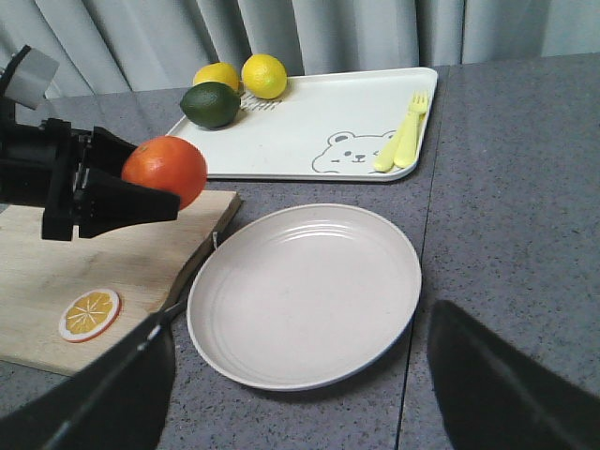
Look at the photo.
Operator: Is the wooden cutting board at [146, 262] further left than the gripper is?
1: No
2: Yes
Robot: 2
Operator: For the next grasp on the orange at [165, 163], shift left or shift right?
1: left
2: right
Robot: 1
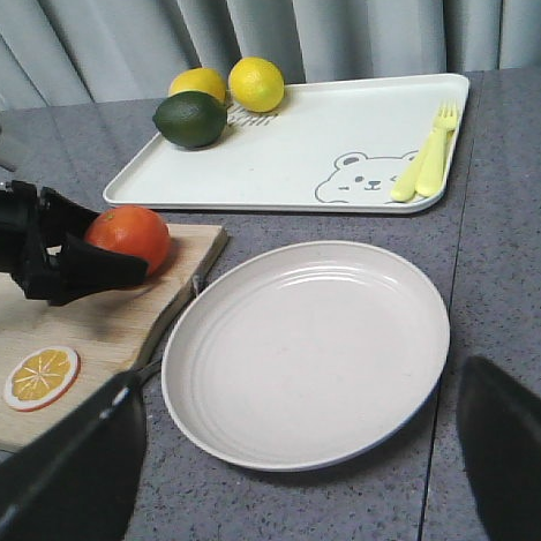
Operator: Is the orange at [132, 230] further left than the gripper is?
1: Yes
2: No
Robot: 1
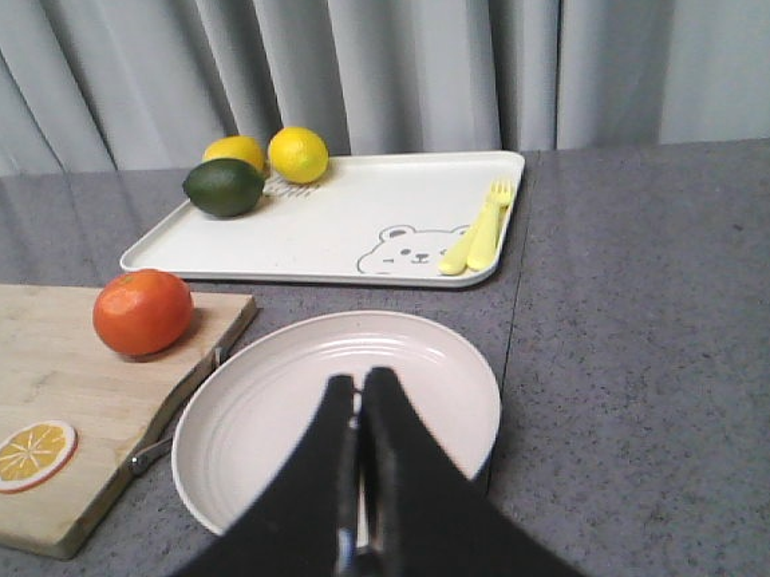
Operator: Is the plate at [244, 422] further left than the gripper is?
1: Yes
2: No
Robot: 1
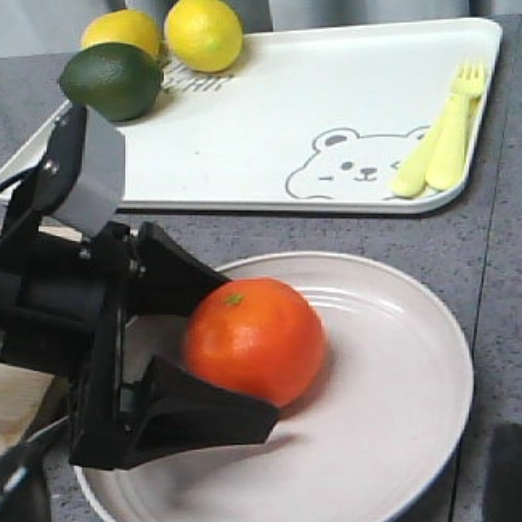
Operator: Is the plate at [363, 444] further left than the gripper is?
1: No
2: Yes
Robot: 1
